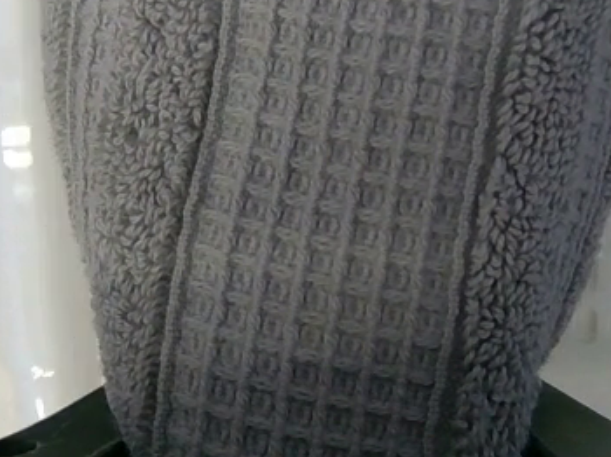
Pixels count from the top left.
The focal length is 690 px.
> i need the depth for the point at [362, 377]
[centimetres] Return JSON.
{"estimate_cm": 7.1}
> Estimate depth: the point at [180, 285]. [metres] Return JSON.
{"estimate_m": 0.075}
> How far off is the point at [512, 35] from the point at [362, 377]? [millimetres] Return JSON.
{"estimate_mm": 38}
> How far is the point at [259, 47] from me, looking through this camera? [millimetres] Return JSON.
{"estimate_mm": 72}
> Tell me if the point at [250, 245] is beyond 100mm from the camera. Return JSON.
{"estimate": false}
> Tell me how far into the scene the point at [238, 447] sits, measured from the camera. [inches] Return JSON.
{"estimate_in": 3.0}
